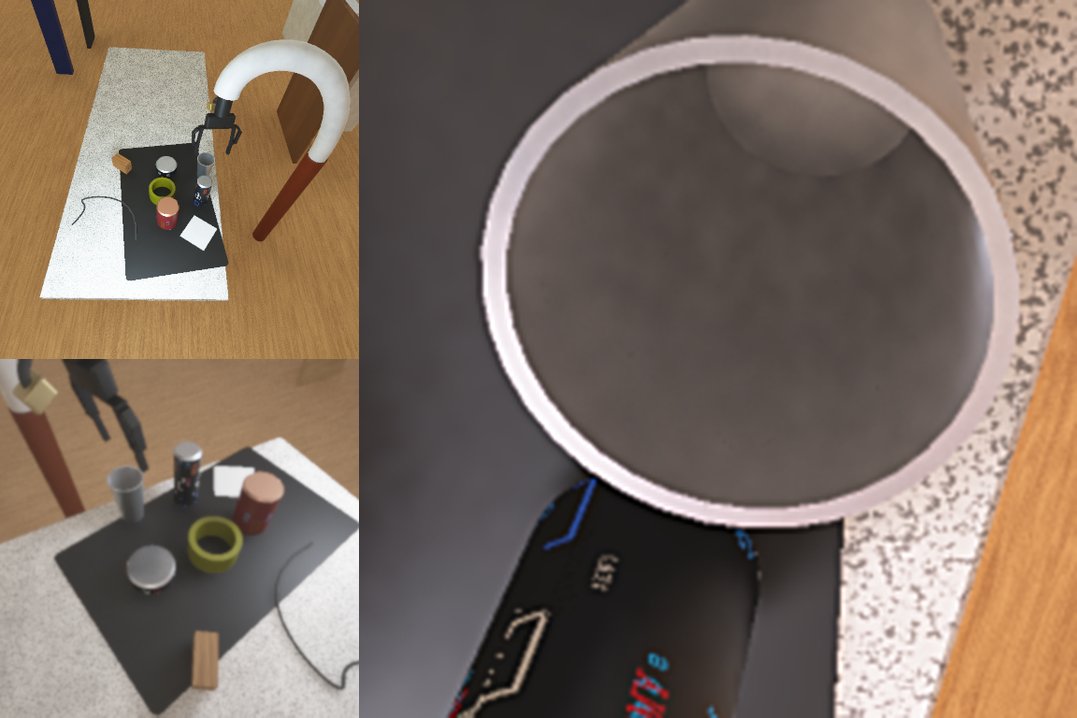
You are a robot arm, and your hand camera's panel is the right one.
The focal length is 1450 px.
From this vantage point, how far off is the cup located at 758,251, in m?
0.253 metres.
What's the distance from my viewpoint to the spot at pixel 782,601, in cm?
33.2 centimetres.
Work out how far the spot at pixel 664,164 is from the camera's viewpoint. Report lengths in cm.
24.6 centimetres.
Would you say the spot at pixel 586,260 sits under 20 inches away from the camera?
Yes.
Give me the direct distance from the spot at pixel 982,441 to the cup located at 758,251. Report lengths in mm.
81 millimetres.
